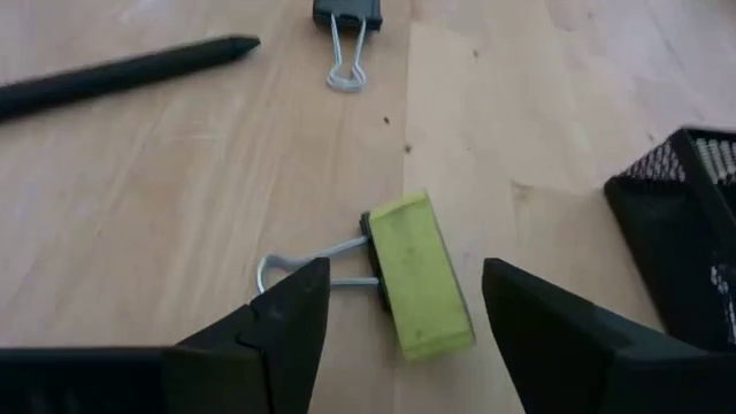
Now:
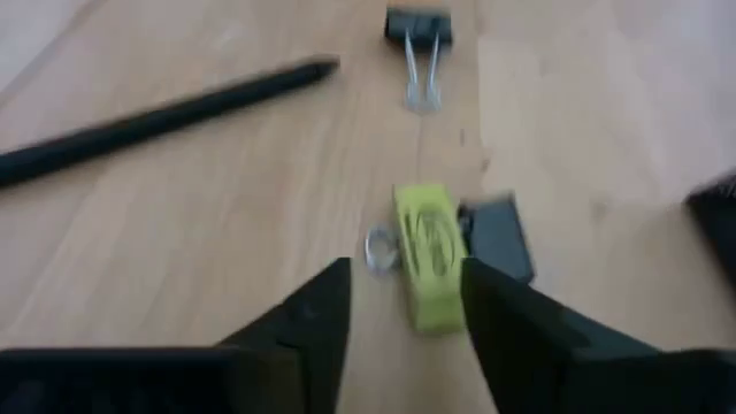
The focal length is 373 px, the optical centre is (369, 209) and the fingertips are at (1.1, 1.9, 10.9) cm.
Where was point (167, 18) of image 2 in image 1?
out of view
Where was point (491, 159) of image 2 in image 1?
[415, 141]
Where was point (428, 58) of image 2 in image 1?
[355, 39]
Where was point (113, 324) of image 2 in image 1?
out of view
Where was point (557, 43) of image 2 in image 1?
[492, 31]
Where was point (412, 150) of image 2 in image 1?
[331, 130]
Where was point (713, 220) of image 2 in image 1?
[629, 201]
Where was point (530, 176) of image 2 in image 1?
[454, 159]
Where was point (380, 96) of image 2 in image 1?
[303, 75]
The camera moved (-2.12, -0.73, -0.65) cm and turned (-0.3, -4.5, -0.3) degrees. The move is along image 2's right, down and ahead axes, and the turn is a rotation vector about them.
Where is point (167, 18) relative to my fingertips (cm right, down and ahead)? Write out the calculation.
In image 1: out of view, so can't triangulate
Depth ≈ 17.9 cm
Right of the camera = (x − centre x) × depth ÷ focal length = (167 − 369) × 17.9 ÷ 373 = -9.7 cm
Down from the camera = (y − centre y) × depth ÷ focal length = (18 − 209) × 17.9 ÷ 373 = -9.2 cm
From the fingertips = (right, down, depth) − fingertips = (-9.7, -9.2, 17.9) − (1.1, 1.9, 10.9) = (-10.8, -11.1, 7.0) cm
Between the fingers? no
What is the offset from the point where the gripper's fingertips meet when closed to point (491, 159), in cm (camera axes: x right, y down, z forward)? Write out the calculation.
In image 1: (415, 141)
Lens distortion: small
Without the rotation = (415, 141) rotated by (0.3, 4.5, 0.3) degrees = (446, 138)
Shift in x = 446 − 491 = -45 px
Pixels from centre = 446 − 369 = 77 px
Depth = (focal length × move right − pixels from centre × move ahead) ÷ shift = (373 × (-2.12) − 77 × (-0.65)) ÷ (-45) = (-790.76 − (-50.05)) ÷ (-45) = -740.71 ÷ (-45) = 16.5 cm
Right of the camera = (x − centre x) × depth ÷ focal length = (491 − 369) × 16.5 ÷ 373 = 5.4 cm
Down from the camera = (y − centre y) × depth ÷ focal length = (159 − 209) × 16.5 ÷ 373 = -2.2 cm
From the fingertips = (right, down, depth) − fingertips = (5.4, -2.2, 16.5) − (1.1, 1.9, 10.9) = (4.3, -4.1, 5.6) cm
Between the fingers? no
